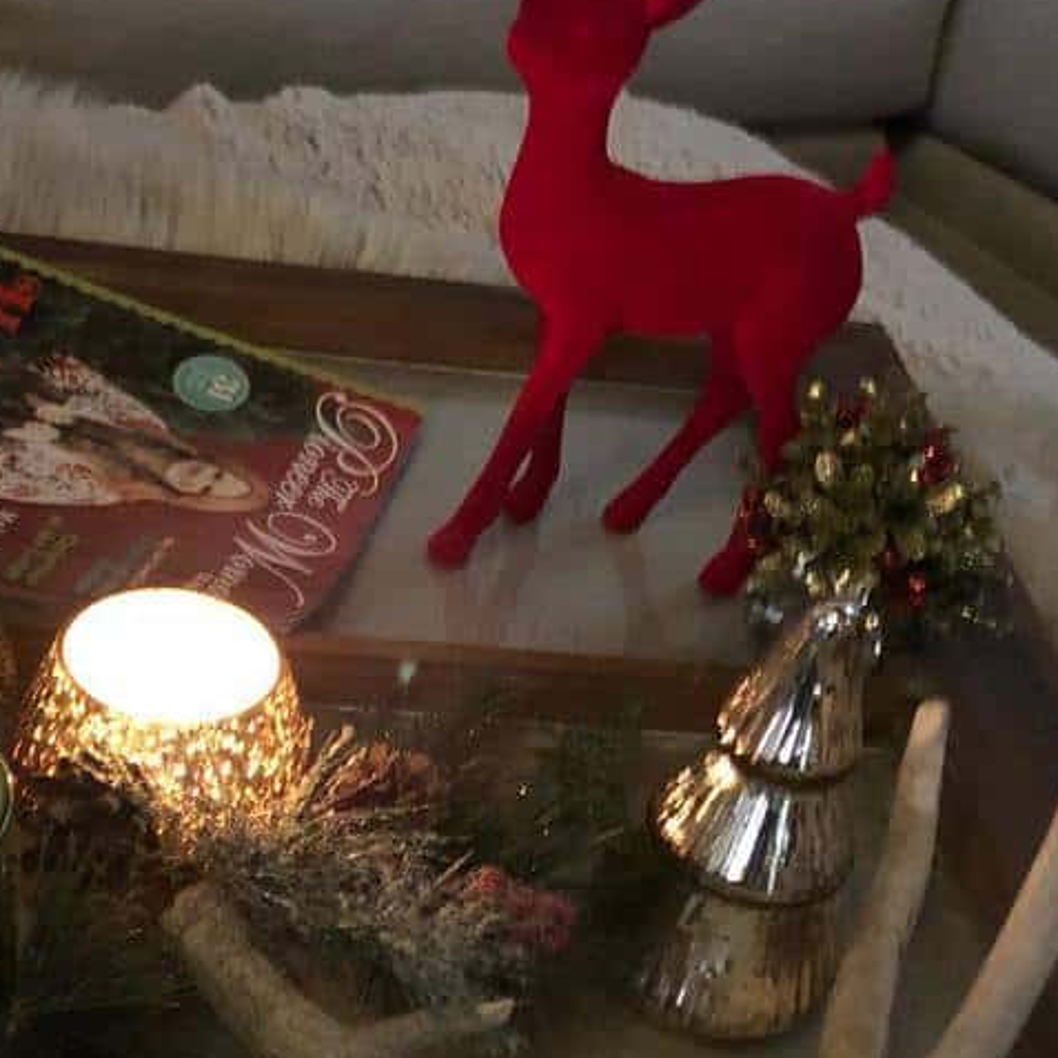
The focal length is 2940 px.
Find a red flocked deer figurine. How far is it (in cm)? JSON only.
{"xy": [648, 245], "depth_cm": 88.8}
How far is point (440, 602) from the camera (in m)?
0.950
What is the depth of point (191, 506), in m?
0.952
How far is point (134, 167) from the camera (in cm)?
116.4
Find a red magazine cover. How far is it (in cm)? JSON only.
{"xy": [100, 435], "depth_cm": 97.3}
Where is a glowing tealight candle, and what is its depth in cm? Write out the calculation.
Position in the image: (169, 702)
Opposite edges: (36, 679), (309, 728)
Size in pixels = √((309 − 36)² + (728 − 679)²) = 277 px
True size ≈ 7.4 cm
Depth = focal length × true size / size in pixels = 2940 × 7.4 / 277 = 78.5 cm
